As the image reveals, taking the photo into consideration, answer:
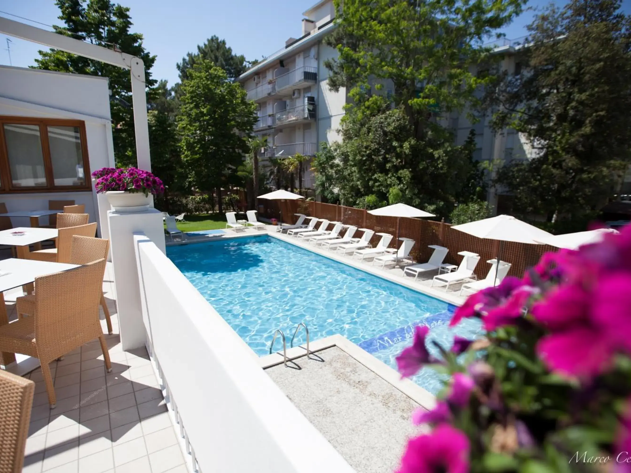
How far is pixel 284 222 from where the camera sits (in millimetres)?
19982

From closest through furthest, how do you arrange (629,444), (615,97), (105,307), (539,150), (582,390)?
1. (629,444)
2. (582,390)
3. (105,307)
4. (615,97)
5. (539,150)

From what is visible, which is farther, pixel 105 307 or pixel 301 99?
pixel 301 99

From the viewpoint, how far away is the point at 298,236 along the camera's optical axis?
629 inches

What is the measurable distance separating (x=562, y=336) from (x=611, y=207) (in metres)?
29.6

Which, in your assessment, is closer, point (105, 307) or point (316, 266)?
point (105, 307)

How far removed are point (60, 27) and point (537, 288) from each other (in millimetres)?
26079

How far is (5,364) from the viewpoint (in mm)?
4202

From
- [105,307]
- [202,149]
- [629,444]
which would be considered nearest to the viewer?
[629,444]

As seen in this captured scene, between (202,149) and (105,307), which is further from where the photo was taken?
(202,149)

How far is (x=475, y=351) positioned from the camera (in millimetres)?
700

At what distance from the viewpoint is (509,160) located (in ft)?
70.1

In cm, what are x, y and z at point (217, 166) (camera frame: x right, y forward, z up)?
(-632, 2257, 449)

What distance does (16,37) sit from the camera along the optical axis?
6449 millimetres

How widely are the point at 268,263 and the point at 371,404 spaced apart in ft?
28.7

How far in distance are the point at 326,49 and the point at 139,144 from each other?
1970cm

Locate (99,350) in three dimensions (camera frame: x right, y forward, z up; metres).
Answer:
(-2.98, 4.83, -1.57)

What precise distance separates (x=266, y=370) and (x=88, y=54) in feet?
22.2

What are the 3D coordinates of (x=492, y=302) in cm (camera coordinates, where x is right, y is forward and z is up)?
(39, 78, -15)

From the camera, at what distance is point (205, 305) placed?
95.4 inches

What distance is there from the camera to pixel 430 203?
16883mm

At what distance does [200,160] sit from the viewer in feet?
73.6

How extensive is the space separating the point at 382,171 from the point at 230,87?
1265 centimetres
